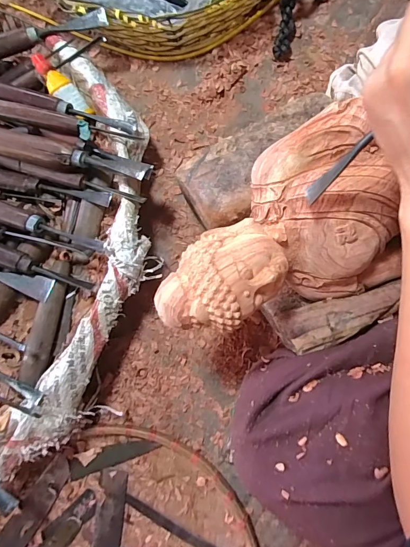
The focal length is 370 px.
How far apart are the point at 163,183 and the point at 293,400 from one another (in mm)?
268

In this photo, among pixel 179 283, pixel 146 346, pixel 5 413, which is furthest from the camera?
pixel 146 346

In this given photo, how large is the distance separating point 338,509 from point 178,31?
0.47 metres

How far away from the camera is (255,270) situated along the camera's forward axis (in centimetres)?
24.4

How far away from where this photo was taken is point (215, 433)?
0.40 meters

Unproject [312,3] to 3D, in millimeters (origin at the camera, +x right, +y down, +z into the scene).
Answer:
(139, -352, 427)

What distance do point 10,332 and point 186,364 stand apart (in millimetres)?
171

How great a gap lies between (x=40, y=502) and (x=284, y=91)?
50.6 centimetres

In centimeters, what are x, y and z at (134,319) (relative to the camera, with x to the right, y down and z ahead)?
(-7.3, 4.7, 40.9)

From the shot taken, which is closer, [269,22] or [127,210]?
[127,210]

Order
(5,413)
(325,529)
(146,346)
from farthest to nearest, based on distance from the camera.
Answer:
(146,346) > (5,413) > (325,529)

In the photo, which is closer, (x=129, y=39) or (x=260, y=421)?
(x=260, y=421)

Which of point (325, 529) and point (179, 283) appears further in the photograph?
point (325, 529)

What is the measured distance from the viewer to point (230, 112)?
0.42 metres

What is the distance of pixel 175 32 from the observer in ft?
1.27

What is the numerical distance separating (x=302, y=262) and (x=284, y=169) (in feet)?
0.24

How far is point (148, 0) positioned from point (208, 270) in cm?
34.4

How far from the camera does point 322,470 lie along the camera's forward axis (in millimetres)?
271

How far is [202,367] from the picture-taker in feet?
1.32

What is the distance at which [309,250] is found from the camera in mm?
270

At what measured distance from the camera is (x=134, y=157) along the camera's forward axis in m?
0.37

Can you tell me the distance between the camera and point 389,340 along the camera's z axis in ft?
0.86

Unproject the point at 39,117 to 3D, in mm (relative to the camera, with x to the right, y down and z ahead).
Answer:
(-157, -151, 348)
